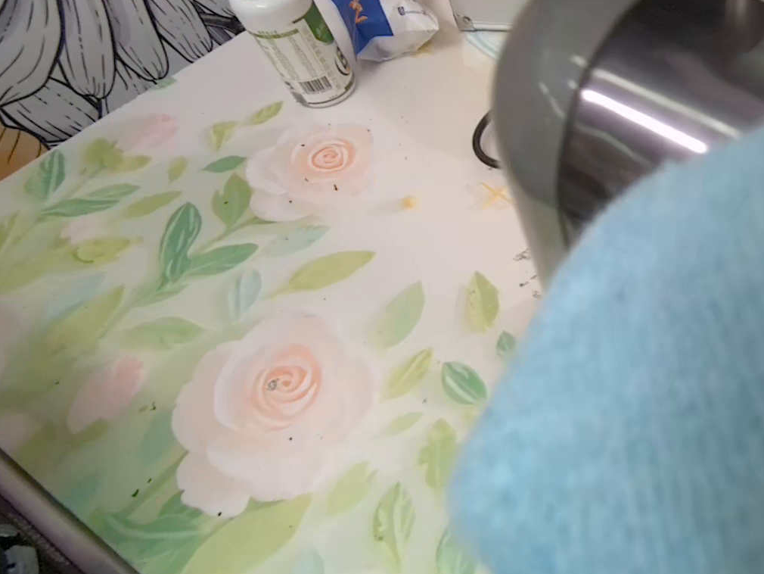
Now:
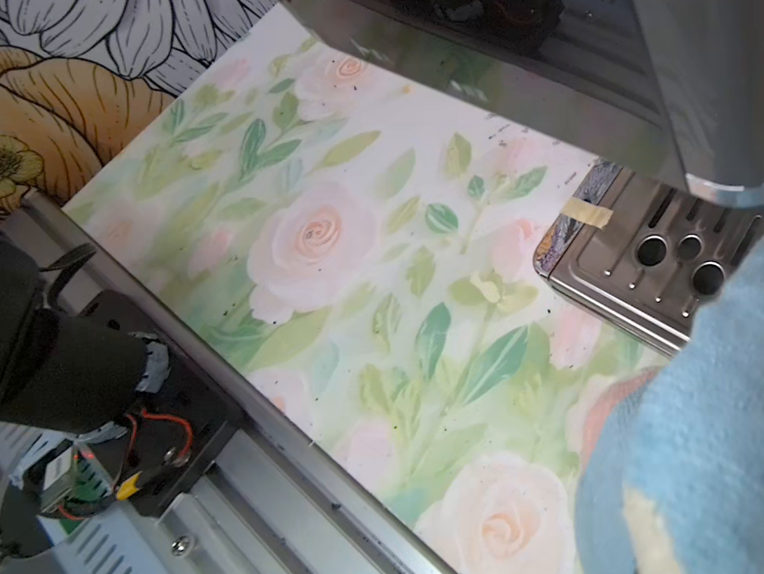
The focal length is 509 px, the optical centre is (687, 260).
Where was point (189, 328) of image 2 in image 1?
[71, 514]
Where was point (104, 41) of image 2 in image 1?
out of view
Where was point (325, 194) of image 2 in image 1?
[296, 328]
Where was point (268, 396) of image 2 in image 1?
out of view
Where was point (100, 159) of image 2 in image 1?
out of view
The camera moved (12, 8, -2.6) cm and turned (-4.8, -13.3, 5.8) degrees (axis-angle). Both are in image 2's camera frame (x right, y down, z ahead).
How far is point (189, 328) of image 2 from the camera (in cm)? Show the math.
Same point in image 1: (71, 514)
Lens distortion: small, but non-square pixels can throw off triangulation
Depth by eye ≈ 36.7 cm
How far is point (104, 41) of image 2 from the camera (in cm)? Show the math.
Same point in image 1: out of view, so can't triangulate
Depth by eye ≈ 49.0 cm
